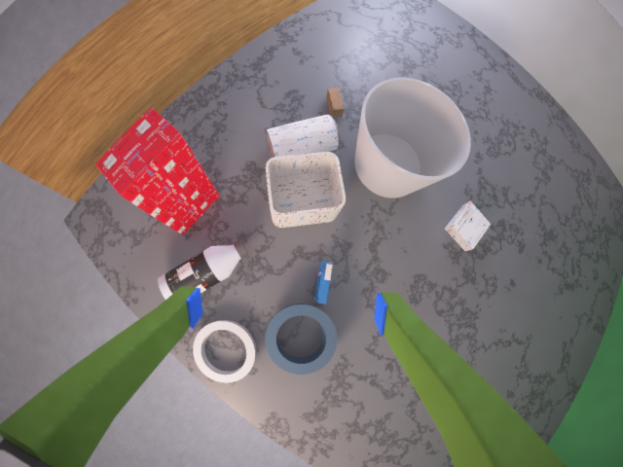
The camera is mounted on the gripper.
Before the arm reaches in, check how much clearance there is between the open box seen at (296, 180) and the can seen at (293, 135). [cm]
1 cm
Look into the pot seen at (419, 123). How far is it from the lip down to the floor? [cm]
15 cm
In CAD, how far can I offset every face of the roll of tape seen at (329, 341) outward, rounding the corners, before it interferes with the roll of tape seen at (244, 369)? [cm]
2 cm
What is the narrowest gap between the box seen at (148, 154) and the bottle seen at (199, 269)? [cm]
5 cm
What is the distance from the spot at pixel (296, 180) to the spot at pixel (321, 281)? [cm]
19 cm
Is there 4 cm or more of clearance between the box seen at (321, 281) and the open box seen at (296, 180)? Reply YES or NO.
YES
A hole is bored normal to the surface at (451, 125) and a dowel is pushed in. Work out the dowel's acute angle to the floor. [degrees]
8 degrees
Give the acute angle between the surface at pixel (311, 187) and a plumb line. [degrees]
90 degrees
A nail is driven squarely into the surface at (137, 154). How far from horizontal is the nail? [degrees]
90 degrees
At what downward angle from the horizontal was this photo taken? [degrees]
78 degrees
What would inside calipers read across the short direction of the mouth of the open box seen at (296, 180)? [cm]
9 cm
